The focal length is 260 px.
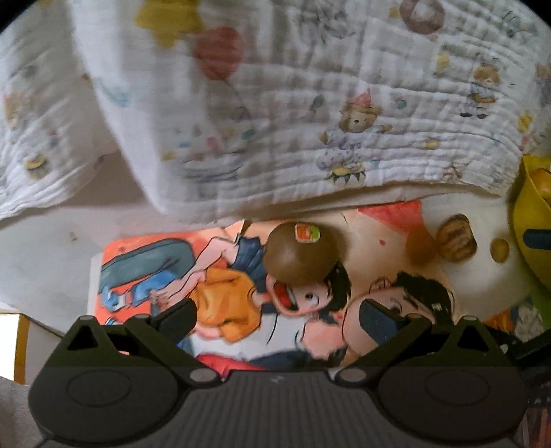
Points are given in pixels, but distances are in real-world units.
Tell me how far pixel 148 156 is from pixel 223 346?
0.517ft

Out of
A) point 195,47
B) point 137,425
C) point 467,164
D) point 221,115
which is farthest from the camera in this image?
point 467,164

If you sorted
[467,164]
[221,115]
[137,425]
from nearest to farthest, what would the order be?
[137,425]
[221,115]
[467,164]

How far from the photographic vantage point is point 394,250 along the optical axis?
0.823ft

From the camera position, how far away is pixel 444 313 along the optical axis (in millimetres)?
205

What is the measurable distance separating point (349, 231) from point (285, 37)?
0.203 metres

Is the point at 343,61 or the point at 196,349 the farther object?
the point at 196,349

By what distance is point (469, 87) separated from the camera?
13.1 centimetres

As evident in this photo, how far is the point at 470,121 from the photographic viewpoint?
15.6 cm

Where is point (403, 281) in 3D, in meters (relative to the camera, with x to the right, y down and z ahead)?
(0.125, 0.042, 0.230)

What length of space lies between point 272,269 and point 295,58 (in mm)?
163

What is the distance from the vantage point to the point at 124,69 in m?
0.075

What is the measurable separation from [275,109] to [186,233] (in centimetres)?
18.0

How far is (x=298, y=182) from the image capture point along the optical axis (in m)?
0.170

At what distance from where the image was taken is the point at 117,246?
0.253 meters

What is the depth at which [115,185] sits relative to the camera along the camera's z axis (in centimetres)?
20.2

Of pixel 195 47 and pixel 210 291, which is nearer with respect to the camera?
pixel 195 47

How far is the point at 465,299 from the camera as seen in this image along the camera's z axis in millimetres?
211

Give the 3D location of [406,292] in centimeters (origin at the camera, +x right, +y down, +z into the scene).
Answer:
(12.5, 5.1, 22.3)

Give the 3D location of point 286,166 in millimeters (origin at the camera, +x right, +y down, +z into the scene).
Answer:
(5, -46, 158)

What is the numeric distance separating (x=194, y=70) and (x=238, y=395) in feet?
0.391

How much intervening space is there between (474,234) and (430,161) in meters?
0.145
